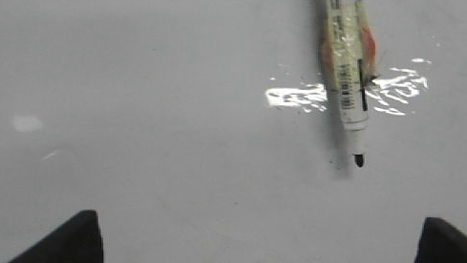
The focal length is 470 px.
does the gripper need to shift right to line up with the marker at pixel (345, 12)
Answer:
Yes
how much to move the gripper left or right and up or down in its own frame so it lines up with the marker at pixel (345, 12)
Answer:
Right 4.5 centimetres; up 3.5 centimetres.
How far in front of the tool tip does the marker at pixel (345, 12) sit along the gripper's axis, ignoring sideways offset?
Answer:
About 14.6 centimetres.
